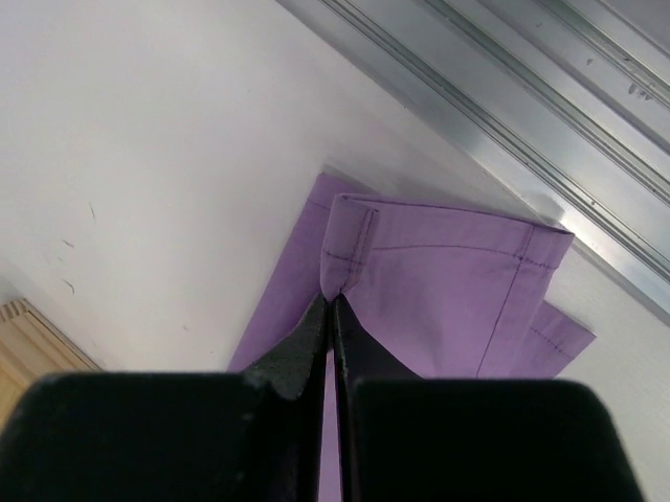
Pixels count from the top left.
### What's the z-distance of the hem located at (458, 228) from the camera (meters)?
0.237 metres

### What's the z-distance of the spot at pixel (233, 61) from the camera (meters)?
0.251 metres

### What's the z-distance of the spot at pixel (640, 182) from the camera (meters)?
0.220 metres

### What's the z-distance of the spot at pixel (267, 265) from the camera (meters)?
0.290 metres

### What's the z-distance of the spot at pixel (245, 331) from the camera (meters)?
0.314 metres

